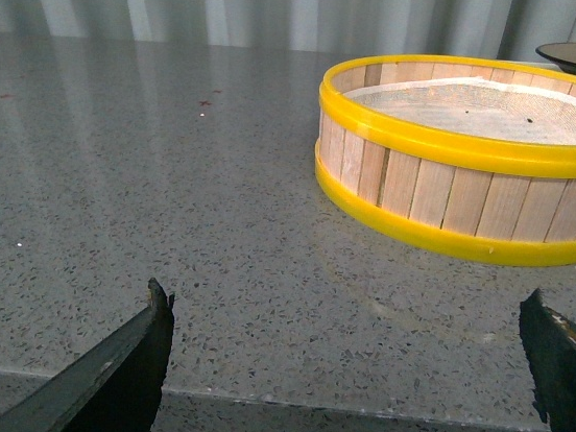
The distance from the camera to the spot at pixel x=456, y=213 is 21 cm.
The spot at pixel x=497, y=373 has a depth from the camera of 16 cm.
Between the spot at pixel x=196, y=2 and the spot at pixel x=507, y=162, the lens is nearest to the spot at pixel x=507, y=162.
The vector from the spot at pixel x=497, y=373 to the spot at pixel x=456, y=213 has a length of 8 cm.
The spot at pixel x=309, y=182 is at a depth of 30 cm.
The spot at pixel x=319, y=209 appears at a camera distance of 27 cm.
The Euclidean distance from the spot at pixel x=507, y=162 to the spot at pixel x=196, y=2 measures 70 cm.
